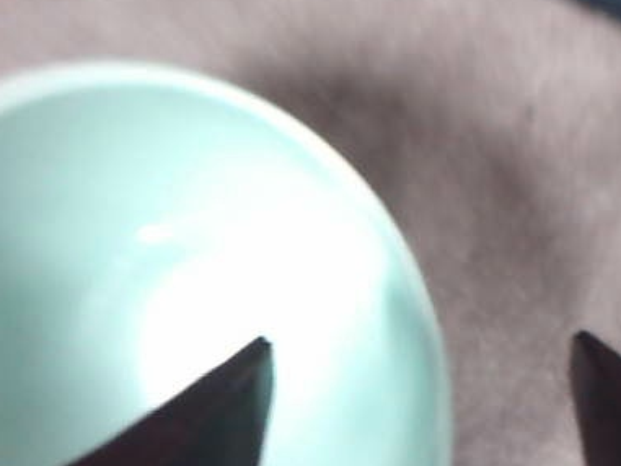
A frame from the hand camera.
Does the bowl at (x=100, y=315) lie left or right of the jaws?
Left.
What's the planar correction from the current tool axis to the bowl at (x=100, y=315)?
Left by 76 millimeters / down by 20 millimeters.
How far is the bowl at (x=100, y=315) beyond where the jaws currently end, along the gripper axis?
47 millimeters.
